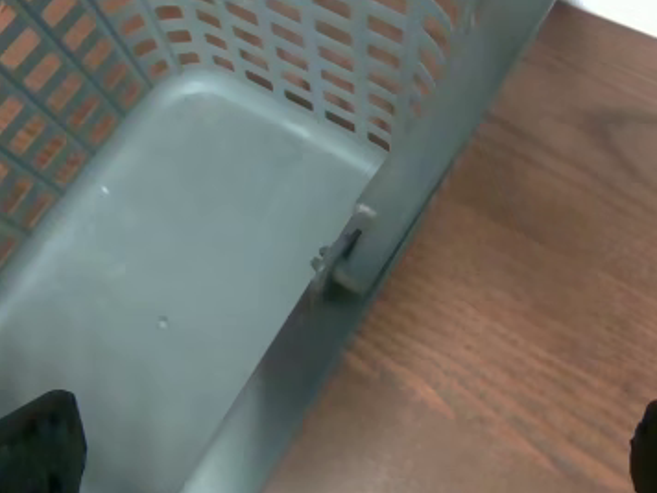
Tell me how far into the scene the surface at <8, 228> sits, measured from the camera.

420 mm

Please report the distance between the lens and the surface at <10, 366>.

437 mm

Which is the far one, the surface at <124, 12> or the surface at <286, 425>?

the surface at <124, 12>

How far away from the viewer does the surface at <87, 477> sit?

415 mm

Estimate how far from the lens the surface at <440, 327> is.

428 mm

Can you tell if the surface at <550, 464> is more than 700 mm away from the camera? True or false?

false

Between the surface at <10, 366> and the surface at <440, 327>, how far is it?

304 mm

